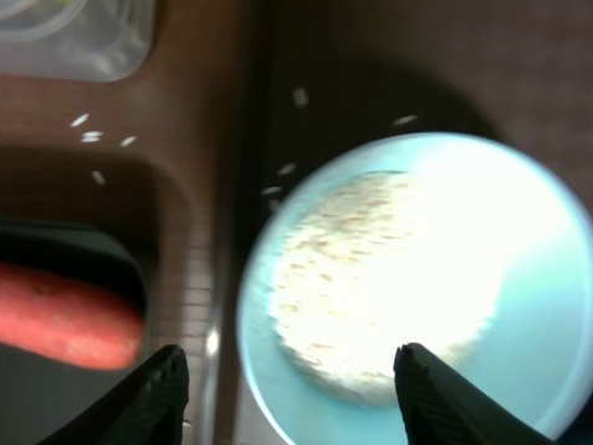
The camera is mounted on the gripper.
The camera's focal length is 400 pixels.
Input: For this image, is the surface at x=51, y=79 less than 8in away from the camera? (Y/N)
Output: Y
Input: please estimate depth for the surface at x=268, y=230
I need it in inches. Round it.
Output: 7in
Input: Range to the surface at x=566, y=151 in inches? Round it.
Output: 7in
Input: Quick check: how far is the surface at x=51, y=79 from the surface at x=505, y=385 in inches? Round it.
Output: 8in
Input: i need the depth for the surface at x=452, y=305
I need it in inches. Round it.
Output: 7in
